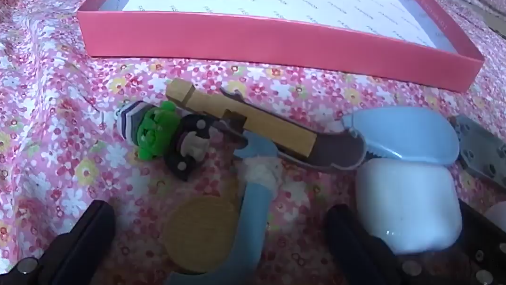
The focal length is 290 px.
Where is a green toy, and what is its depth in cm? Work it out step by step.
Pixel: (154, 130)
Endpoints: (148, 103), (148, 159)
Span in the image = 159 − 103 = 56 px
Physical span ≈ 2.5 cm
Depth = focal length × physical span ÷ span in the image = 290 × 2.5 ÷ 56 = 12.9 cm
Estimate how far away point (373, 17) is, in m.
0.220
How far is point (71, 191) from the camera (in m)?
0.109
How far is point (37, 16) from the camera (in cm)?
19.0
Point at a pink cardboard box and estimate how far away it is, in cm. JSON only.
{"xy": [277, 40], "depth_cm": 15.2}
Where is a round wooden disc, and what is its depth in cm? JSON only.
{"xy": [199, 232], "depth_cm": 9.6}
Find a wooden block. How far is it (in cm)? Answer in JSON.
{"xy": [278, 134], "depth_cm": 12.6}
